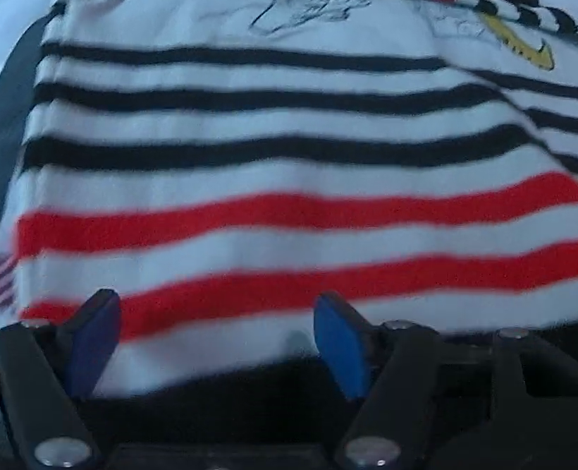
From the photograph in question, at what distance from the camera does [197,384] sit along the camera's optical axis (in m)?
0.160

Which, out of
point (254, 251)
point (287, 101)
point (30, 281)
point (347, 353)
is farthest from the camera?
point (287, 101)

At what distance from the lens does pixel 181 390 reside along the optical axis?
158mm

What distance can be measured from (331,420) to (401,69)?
192 mm

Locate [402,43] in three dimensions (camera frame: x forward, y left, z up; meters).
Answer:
(0.294, -0.070, 0.112)

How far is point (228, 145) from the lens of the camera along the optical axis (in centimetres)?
21.7

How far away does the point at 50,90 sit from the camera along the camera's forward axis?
20.7 cm

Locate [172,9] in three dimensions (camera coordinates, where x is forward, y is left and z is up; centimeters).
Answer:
(26.4, 6.2, 12.3)

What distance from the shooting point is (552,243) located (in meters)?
0.215

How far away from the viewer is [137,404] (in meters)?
0.152

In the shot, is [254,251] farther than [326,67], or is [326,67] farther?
[326,67]

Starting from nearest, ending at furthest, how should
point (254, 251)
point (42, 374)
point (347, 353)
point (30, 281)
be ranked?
1. point (42, 374)
2. point (347, 353)
3. point (30, 281)
4. point (254, 251)

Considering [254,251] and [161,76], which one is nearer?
[254,251]

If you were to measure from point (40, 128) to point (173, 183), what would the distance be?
61mm

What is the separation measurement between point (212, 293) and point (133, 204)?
0.154ft

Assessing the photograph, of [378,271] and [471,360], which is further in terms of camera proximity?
[378,271]

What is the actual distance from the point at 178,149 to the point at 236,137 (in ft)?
0.085

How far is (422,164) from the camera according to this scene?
0.773ft

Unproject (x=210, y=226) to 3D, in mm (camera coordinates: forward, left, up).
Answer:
(192, 29, 3)

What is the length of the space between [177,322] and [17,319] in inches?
2.14

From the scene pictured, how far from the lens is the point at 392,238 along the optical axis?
208mm

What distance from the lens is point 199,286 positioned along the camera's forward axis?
17.8cm

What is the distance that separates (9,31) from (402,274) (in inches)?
8.96
